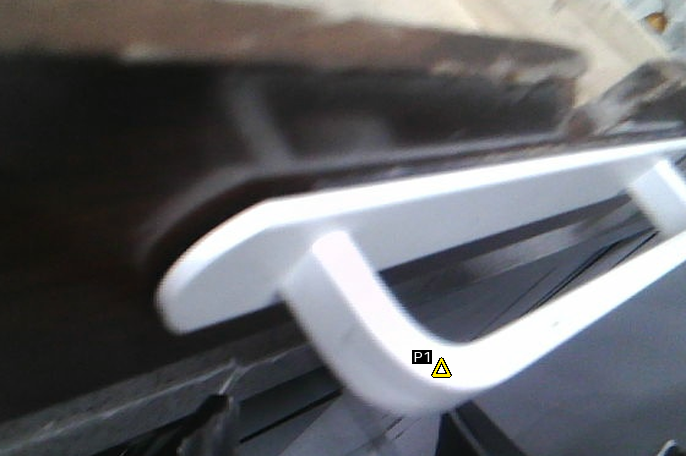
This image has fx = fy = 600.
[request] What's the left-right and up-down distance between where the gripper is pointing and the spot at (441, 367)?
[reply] right by 1.5 centimetres, up by 2.7 centimetres
